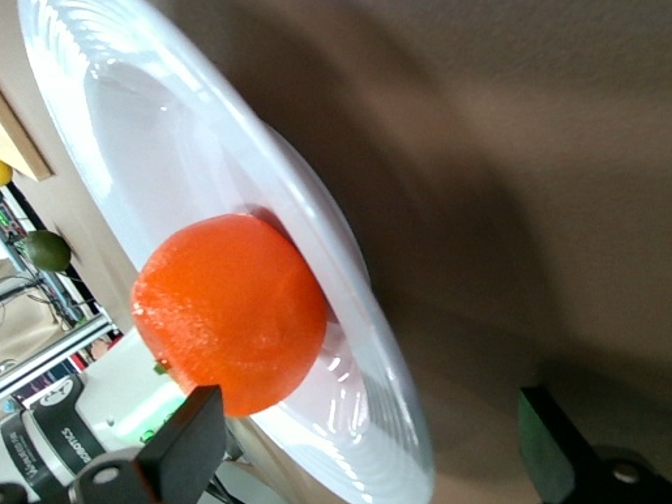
Input: Relative to where the hand is now, is the plate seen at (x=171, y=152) left or right?
Output: left
Input: Relative to where the hand is now, is the orange seen at (x=229, y=303) left or right?
Output: left
Input: What distance along the pointing axis separates the jaws from the plate?
Output: 0.057 m
